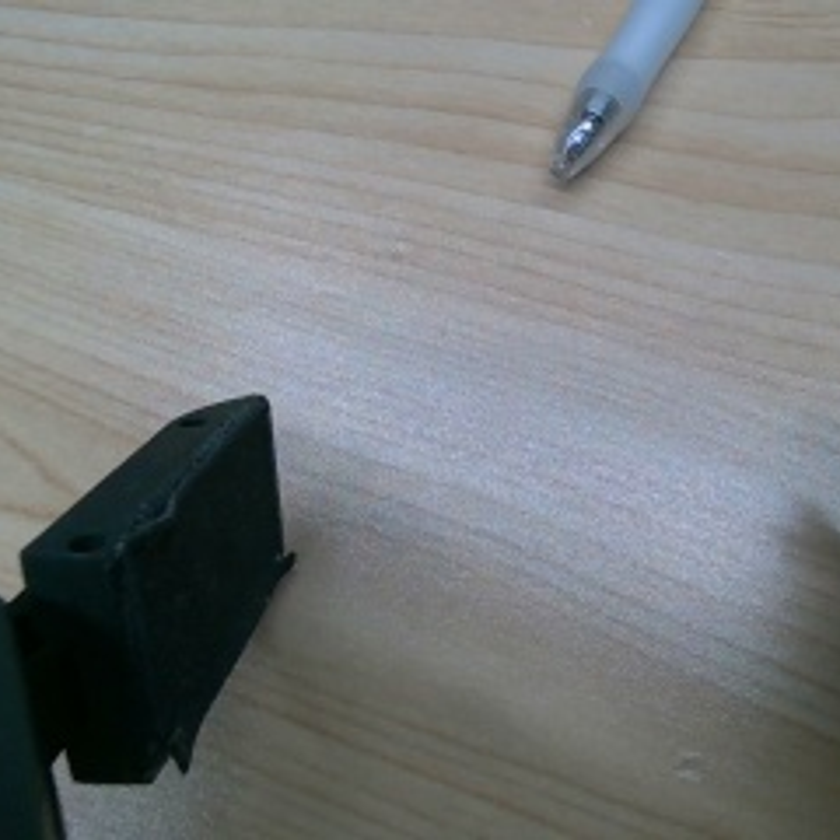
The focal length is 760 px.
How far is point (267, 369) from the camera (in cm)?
11.5
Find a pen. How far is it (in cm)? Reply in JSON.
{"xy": [617, 78], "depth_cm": 13.2}
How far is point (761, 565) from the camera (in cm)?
10.1
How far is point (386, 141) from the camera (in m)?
0.14
